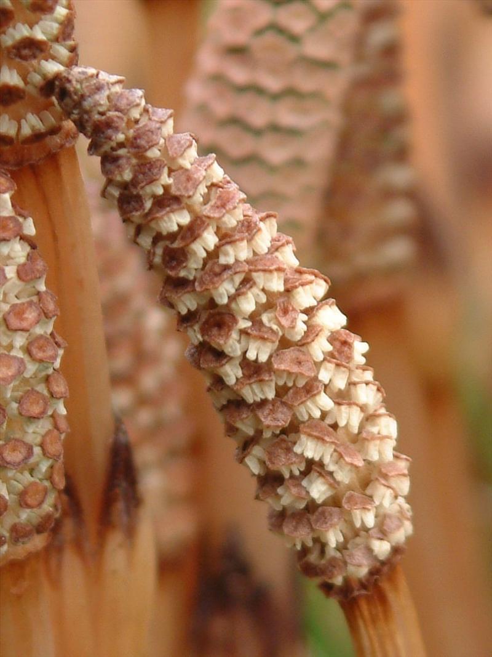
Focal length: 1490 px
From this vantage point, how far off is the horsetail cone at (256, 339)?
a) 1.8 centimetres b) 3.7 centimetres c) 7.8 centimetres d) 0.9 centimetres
c
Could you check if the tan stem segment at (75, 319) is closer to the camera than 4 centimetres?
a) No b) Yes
a
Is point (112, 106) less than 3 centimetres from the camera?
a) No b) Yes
a
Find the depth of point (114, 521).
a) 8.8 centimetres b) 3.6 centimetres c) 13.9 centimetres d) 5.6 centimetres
a
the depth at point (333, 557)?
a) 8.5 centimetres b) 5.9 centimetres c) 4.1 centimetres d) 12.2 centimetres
a
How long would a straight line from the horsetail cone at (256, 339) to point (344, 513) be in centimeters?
1.2 centimetres
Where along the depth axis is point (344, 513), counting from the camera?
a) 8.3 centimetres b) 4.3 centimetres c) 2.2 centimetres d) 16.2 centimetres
a
